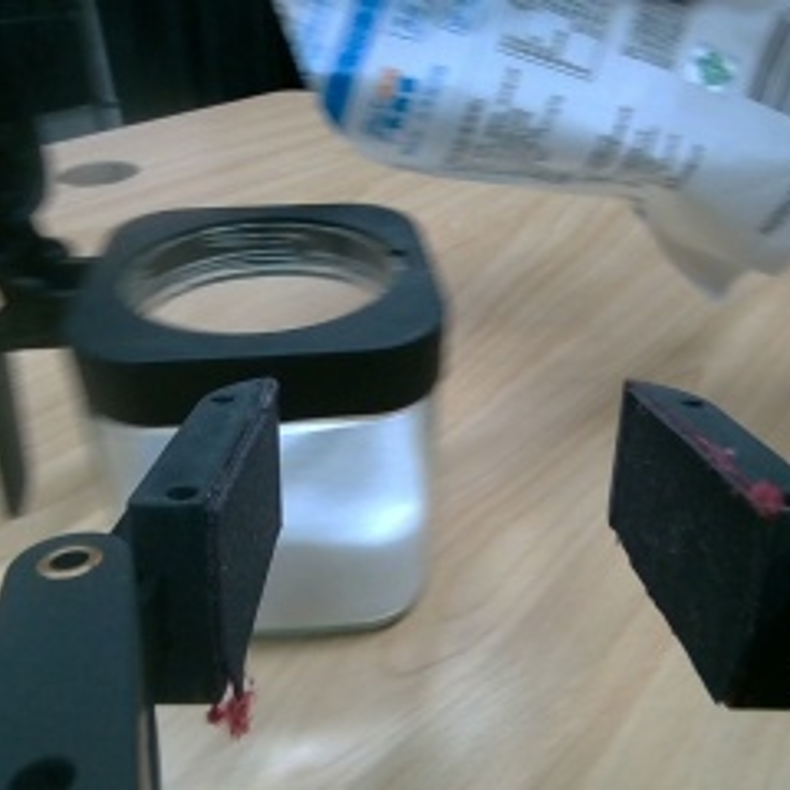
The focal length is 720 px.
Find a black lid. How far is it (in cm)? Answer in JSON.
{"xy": [350, 367], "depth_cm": 12.6}
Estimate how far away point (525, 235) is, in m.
0.38
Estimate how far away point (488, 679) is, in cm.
16.3
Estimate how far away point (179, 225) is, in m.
0.17
